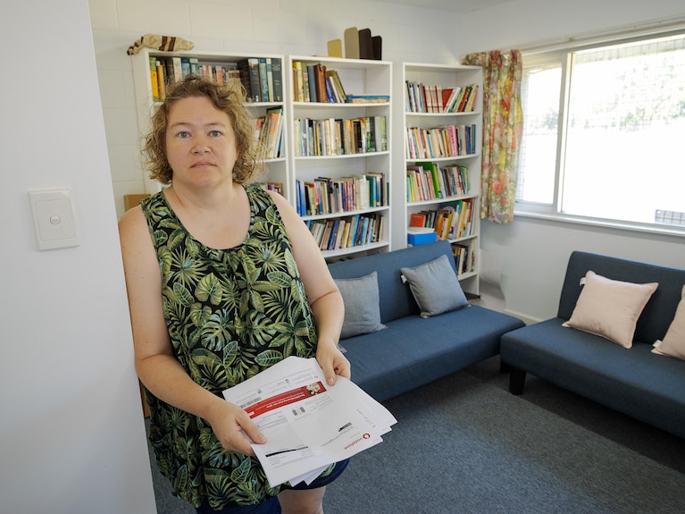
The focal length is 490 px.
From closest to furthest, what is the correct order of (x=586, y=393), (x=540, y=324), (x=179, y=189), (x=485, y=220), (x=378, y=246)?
(x=179, y=189)
(x=586, y=393)
(x=540, y=324)
(x=378, y=246)
(x=485, y=220)

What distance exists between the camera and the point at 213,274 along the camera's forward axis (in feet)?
3.63

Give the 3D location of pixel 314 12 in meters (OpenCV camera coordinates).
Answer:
(-0.19, -1.69, 3.37)

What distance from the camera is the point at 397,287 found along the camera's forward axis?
3.32 m

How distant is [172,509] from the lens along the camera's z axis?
2.11m

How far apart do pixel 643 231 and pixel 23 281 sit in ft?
11.7

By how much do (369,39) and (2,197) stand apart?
296 cm

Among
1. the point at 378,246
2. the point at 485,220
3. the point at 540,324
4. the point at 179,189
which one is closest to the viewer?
the point at 179,189

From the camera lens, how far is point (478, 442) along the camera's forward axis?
254 centimetres

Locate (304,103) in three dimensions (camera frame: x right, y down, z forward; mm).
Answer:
(-239, -978, 3103)

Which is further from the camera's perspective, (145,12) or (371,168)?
(371,168)

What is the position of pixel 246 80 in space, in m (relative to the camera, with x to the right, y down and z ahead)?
(-0.57, -1.05, 2.89)

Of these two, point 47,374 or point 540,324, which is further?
point 540,324

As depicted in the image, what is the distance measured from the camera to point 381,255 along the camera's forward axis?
3345 millimetres

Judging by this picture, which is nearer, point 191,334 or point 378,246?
point 191,334

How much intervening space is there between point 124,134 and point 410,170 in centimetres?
212

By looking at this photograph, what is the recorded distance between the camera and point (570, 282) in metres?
3.25

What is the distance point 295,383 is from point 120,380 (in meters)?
0.37

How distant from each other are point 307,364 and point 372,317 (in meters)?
1.88

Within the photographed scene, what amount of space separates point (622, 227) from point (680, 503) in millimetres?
1890

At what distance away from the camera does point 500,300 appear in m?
4.30

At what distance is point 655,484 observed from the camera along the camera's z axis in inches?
86.8

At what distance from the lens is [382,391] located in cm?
257
